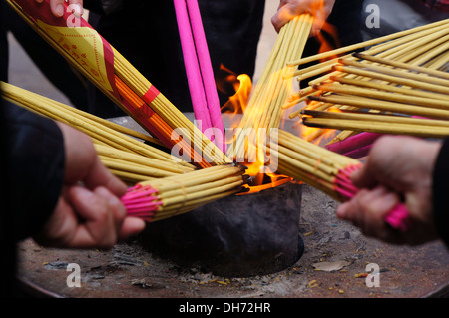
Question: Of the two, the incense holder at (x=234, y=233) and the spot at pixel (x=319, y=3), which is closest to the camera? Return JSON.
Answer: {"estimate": "incense holder at (x=234, y=233)"}

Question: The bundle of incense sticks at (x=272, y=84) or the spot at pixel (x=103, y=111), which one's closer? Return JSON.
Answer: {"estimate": "bundle of incense sticks at (x=272, y=84)"}

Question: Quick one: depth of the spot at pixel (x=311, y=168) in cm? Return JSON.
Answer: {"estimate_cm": 85.2}

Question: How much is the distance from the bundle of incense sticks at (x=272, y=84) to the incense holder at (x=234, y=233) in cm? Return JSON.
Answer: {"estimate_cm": 23.4}

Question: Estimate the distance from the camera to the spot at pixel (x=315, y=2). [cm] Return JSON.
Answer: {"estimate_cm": 114.7}

